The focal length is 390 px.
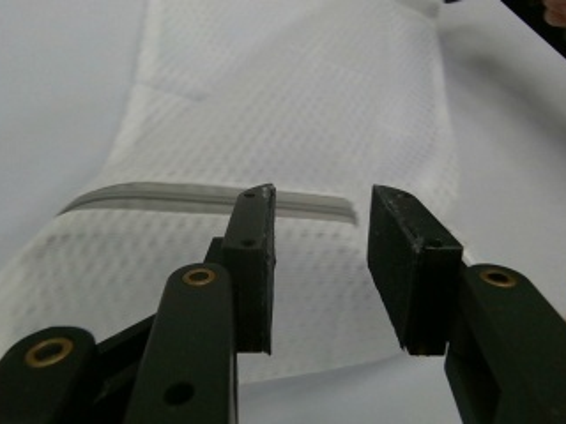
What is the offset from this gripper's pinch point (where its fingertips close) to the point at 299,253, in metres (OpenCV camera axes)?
(-0.003, 0.016, 0.056)

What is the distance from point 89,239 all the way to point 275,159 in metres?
0.126

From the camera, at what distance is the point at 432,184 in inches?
11.52

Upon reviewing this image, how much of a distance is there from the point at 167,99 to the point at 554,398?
0.243 m

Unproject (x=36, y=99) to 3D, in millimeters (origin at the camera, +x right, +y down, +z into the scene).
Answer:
(-138, -63, 214)

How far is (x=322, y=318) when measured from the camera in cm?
18.2

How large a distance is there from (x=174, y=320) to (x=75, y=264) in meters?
0.107

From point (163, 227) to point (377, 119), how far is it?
0.212 meters

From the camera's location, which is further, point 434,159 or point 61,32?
point 434,159

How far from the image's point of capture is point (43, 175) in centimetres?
19.6

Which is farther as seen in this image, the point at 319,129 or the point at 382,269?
the point at 319,129

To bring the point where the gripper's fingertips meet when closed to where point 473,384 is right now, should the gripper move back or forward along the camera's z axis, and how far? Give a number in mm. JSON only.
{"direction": "back", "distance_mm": 41}

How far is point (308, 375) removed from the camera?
0.197 metres

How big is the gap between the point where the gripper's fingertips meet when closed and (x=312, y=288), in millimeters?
70

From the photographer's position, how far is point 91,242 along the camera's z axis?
151mm

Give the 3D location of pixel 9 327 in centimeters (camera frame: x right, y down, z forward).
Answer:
(-10.8, 4.6, 15.1)

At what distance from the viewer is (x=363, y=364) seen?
0.685ft

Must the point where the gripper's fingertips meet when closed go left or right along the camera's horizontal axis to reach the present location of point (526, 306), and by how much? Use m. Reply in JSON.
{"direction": "right", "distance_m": 0.032}

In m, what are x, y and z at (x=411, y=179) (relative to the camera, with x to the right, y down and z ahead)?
(0.096, -0.025, 0.287)

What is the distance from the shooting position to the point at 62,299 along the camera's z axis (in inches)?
5.88

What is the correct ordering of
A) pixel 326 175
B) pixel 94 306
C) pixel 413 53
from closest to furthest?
pixel 94 306, pixel 326 175, pixel 413 53

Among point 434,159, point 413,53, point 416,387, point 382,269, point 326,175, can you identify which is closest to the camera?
point 382,269

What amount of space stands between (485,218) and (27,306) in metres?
0.299

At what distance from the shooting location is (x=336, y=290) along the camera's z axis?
0.580 feet

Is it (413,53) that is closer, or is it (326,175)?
(326,175)

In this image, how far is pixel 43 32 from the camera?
235 mm

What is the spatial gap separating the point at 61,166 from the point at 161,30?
0.128m
